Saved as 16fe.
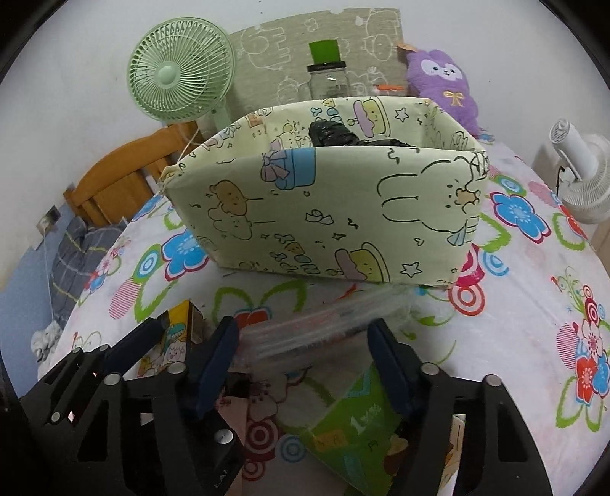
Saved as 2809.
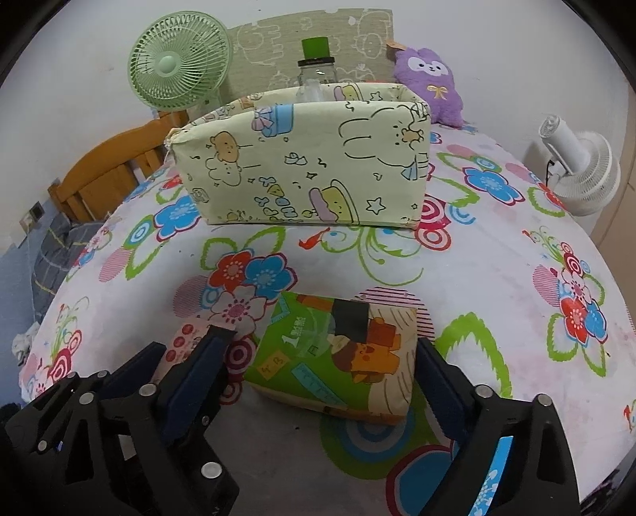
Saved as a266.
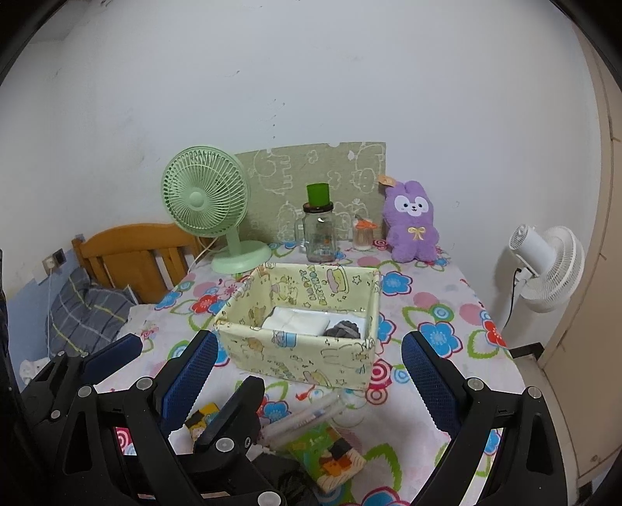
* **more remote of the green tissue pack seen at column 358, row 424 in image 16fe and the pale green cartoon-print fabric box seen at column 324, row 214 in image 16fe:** The pale green cartoon-print fabric box.
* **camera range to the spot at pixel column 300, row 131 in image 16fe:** 0.225 metres.
